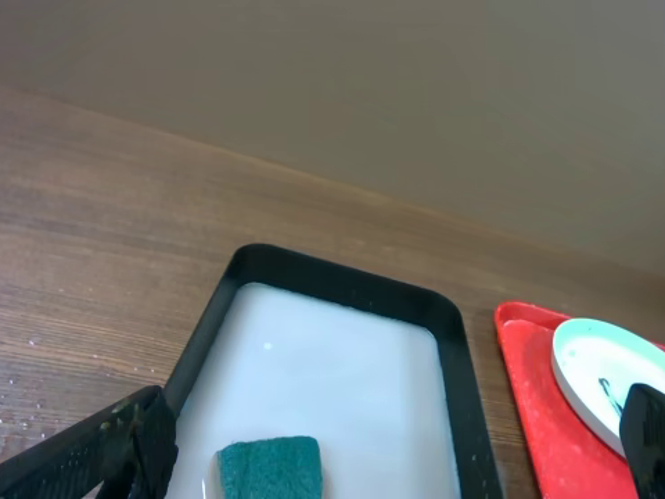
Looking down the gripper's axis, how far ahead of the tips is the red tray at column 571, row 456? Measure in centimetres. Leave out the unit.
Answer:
16.0
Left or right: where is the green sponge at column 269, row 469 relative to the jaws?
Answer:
left
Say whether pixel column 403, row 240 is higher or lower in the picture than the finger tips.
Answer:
higher
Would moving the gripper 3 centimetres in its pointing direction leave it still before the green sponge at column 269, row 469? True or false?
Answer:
true
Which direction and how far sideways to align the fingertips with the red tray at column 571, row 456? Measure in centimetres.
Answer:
right: 12.7
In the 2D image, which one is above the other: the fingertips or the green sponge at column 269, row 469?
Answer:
the fingertips
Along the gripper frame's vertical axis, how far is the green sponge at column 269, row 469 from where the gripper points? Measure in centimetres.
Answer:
down: 11.4
